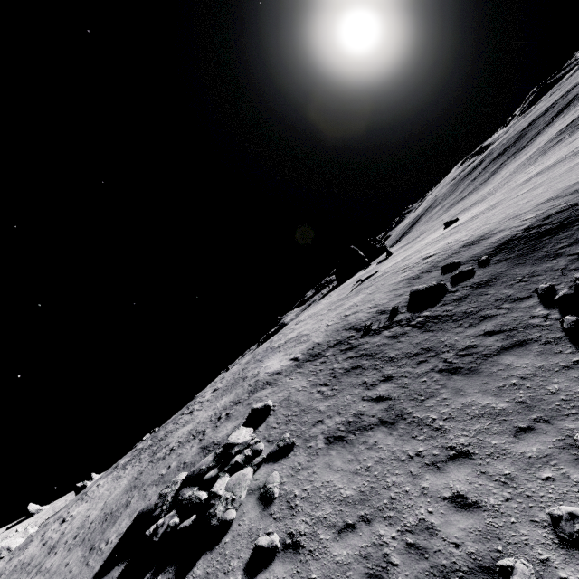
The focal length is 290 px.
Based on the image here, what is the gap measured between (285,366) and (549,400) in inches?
547

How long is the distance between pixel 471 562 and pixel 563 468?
227 cm

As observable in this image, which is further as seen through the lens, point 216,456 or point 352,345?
point 352,345

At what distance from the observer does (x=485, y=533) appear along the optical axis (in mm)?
4805

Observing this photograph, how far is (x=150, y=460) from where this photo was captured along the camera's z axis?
19.1m

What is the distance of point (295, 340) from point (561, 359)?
18640mm

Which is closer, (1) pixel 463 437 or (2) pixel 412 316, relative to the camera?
(1) pixel 463 437

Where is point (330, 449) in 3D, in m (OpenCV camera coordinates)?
(1.24, 4.81, 8.73)

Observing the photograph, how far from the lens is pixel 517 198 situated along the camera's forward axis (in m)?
22.2

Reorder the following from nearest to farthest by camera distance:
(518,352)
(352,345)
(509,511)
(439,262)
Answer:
(509,511) < (518,352) < (352,345) < (439,262)

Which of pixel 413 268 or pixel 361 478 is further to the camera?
pixel 413 268

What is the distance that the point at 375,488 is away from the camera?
668 centimetres

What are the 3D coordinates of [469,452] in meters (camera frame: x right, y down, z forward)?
(3.86, 3.51, 6.23)

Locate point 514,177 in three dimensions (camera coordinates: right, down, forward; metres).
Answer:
(31.55, -15.68, 40.62)

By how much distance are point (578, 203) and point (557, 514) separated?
1545cm

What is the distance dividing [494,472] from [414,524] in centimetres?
183

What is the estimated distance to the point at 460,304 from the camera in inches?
483

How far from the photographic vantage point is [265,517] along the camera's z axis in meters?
7.63

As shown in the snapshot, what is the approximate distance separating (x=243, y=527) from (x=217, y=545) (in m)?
0.79

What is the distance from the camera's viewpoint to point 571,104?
184 feet

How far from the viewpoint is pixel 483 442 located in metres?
6.25

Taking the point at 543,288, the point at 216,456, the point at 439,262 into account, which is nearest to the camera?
the point at 543,288

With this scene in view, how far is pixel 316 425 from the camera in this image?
10.2 meters
